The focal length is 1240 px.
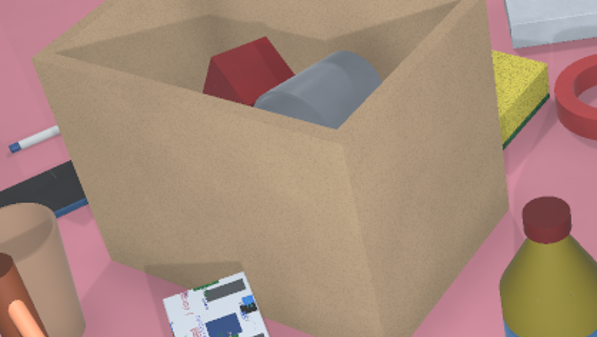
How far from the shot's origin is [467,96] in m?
0.965

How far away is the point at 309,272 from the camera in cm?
95.3

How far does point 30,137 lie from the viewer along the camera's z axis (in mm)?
1295

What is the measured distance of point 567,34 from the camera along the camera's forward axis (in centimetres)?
125.7

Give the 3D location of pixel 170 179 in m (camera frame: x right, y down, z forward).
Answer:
(-0.100, 0.009, 0.987)

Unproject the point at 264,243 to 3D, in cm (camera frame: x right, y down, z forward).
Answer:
(-2.6, 5.8, 96.5)

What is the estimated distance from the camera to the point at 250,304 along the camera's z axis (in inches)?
36.75

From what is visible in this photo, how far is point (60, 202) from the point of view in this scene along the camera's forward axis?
1.201 meters

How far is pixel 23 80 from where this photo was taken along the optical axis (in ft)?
4.604

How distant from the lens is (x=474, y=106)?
97.9 centimetres

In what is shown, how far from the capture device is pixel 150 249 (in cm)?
107.7
